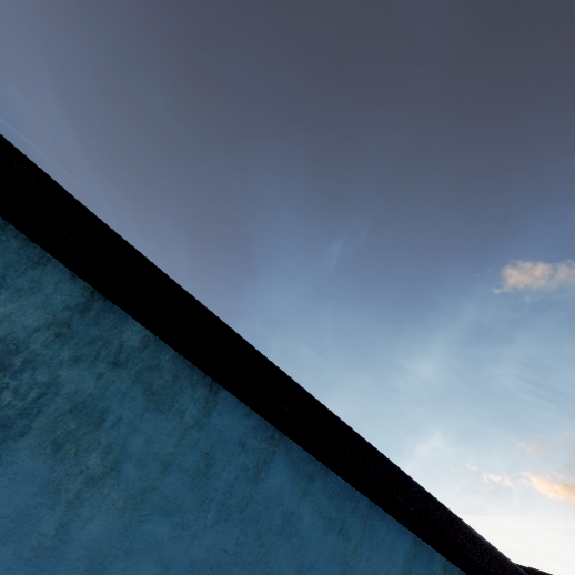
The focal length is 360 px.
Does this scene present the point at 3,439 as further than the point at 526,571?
No

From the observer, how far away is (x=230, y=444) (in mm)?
1827

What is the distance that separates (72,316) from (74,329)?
58mm

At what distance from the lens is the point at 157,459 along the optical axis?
1.62 metres

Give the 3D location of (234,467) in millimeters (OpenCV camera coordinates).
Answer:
(-276, 946, 1802)

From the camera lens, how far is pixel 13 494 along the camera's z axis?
1.32 metres

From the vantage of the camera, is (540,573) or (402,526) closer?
(402,526)

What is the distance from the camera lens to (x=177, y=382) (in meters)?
1.78

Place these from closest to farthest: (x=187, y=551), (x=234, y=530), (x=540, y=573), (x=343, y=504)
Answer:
(x=187, y=551) → (x=234, y=530) → (x=343, y=504) → (x=540, y=573)

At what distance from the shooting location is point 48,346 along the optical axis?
1.53 metres

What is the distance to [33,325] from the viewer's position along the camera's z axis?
1522 millimetres

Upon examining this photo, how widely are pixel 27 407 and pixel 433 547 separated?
258 cm

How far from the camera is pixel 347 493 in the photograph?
6.97ft

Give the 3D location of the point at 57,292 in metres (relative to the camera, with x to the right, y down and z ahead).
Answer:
(-1.06, 0.03, 1.61)

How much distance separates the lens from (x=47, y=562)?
4.29 feet

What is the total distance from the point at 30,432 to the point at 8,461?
118 mm

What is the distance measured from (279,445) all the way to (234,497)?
1.17ft

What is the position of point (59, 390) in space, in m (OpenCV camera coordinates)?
(-0.99, 0.45, 1.50)

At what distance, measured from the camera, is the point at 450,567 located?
7.83ft

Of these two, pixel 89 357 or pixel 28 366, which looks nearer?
pixel 28 366

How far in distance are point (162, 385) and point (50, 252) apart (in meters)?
0.81

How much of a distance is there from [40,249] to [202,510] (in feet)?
4.76

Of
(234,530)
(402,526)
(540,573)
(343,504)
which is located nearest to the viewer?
(234,530)
